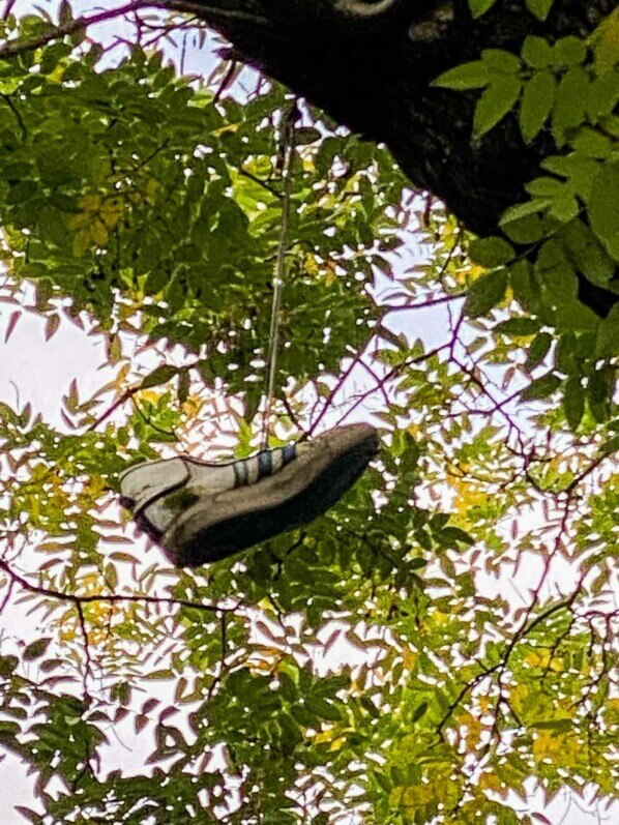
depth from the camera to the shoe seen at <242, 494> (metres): 1.67
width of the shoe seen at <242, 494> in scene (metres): 0.09
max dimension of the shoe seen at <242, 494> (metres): 0.26
